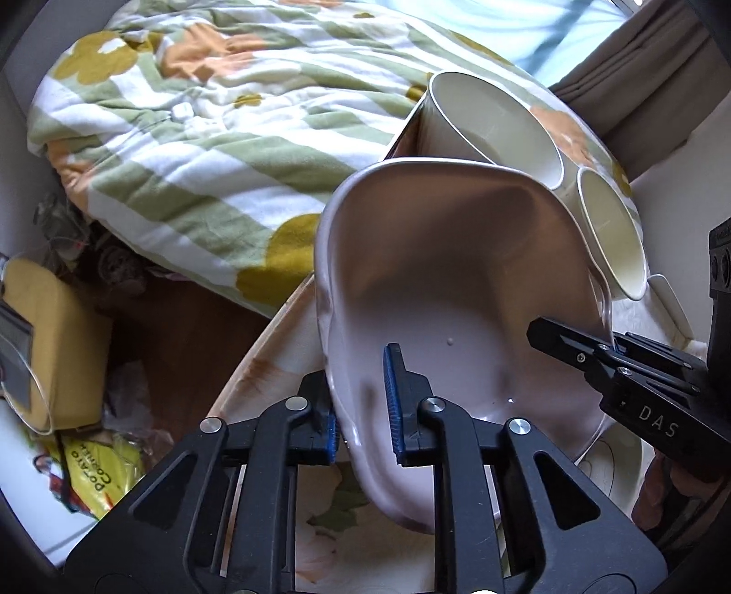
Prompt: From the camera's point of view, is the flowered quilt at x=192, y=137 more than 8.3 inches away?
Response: Yes

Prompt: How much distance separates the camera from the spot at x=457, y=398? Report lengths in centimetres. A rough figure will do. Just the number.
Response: 14

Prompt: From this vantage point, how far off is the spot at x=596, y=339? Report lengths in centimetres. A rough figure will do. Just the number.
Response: 11

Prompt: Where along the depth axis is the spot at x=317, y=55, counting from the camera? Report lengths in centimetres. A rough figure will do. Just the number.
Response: 47

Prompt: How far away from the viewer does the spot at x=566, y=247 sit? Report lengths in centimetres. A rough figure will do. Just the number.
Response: 13

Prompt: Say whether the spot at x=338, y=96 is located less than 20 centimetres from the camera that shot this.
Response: No

